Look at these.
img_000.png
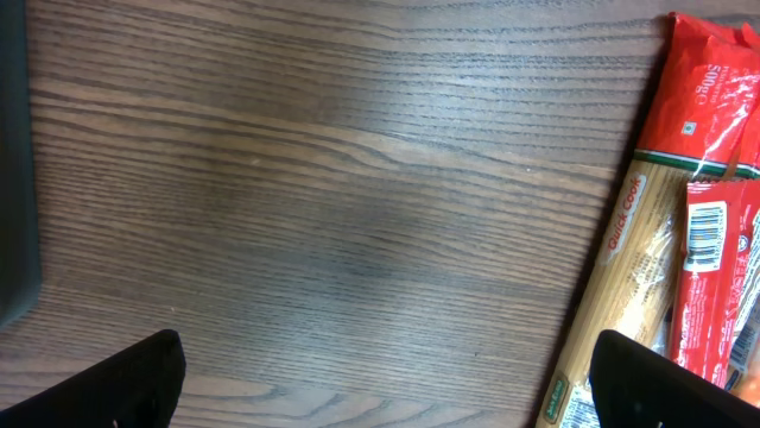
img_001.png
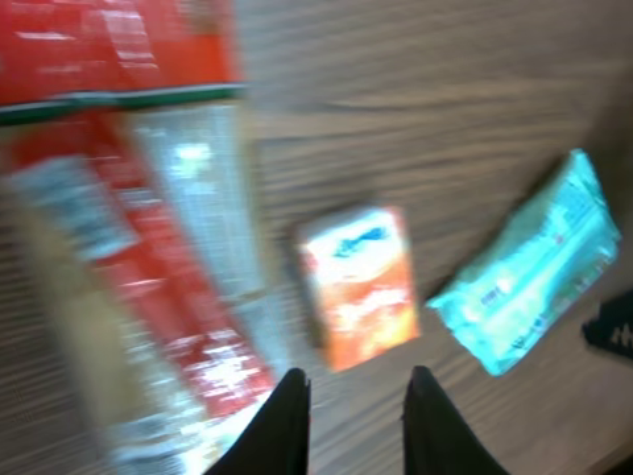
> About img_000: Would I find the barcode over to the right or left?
right
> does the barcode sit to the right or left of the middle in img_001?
left
